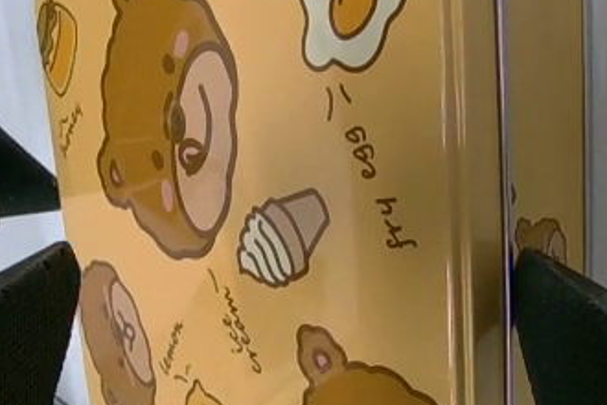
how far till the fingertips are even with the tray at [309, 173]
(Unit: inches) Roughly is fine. Roughly 1 in
